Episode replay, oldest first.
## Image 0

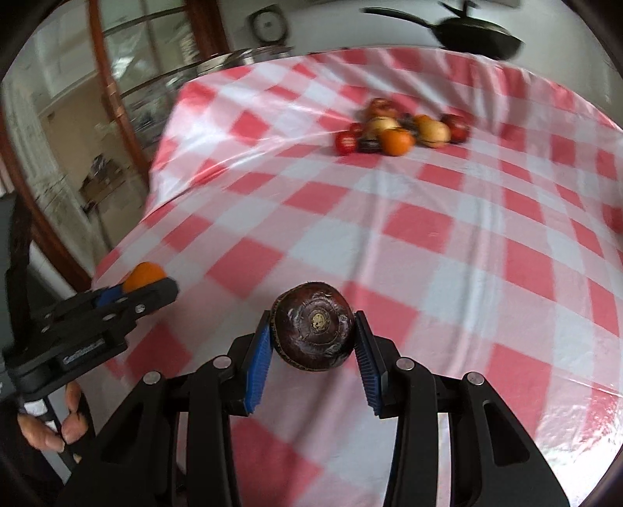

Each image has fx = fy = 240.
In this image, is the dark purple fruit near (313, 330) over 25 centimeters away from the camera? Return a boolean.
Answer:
False
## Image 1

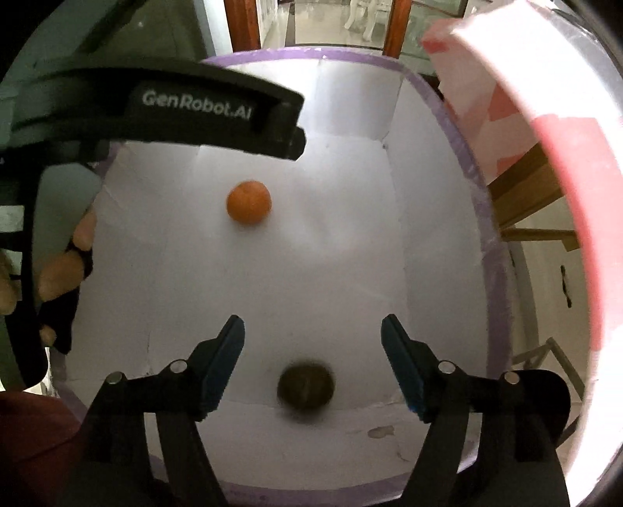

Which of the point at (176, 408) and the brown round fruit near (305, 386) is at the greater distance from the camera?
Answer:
brown round fruit near (305, 386)
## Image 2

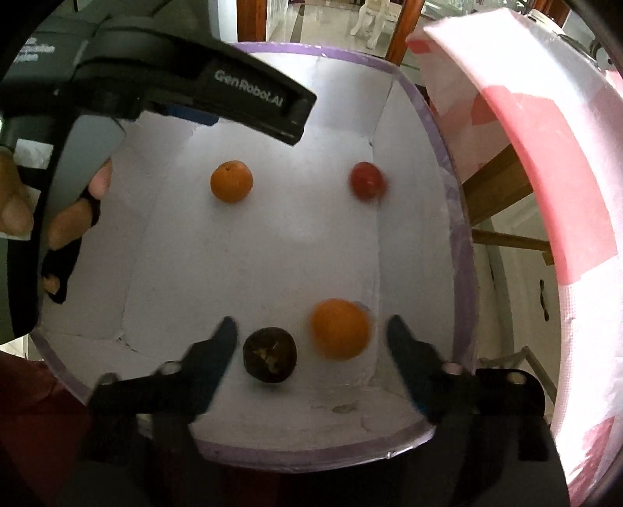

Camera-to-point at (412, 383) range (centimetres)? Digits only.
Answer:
7.8
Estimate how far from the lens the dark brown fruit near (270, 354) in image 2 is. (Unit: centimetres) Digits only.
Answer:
15.2
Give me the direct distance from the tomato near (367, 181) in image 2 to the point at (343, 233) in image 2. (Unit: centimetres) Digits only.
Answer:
6.1
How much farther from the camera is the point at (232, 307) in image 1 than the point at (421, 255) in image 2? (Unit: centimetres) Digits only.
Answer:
3.1
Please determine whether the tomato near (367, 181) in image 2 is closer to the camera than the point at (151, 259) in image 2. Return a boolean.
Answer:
False
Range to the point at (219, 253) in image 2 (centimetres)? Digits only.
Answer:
20.1
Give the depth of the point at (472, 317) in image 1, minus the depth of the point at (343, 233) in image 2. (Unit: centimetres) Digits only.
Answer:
-11.9
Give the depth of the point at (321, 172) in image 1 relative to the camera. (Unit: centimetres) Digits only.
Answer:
24.0
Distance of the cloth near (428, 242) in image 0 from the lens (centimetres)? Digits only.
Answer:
18.3
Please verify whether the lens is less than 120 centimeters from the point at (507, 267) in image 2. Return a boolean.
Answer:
True
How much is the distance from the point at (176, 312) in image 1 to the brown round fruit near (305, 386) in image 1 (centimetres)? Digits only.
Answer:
13.2
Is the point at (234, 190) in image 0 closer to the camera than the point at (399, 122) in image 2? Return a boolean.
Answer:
False
